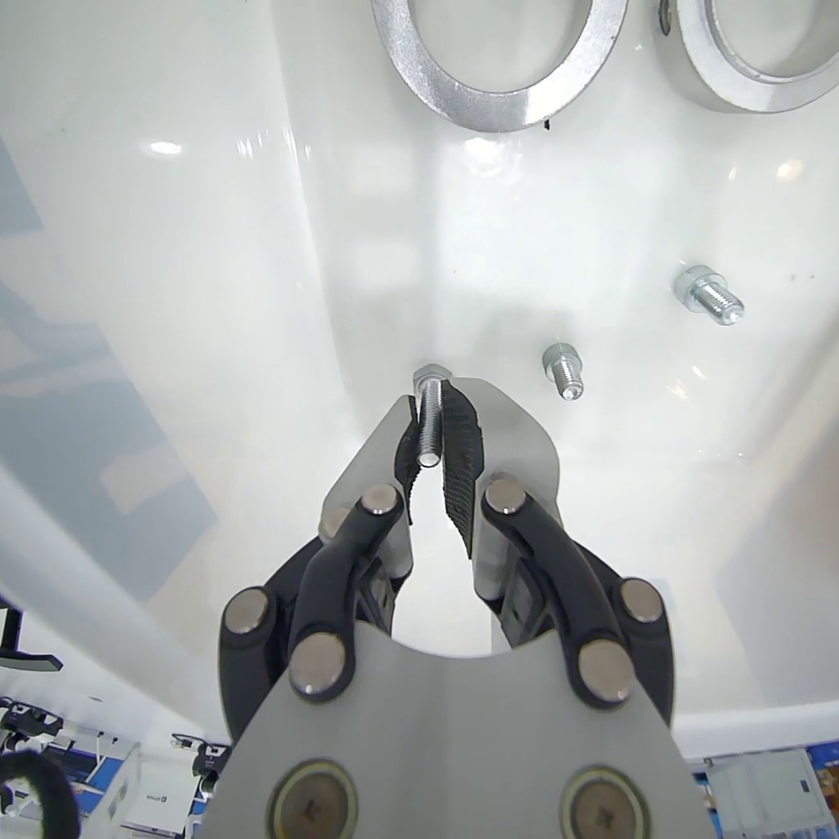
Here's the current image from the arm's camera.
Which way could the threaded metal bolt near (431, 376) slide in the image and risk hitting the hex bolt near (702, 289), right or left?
right

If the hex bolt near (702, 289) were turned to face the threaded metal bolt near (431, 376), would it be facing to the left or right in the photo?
left

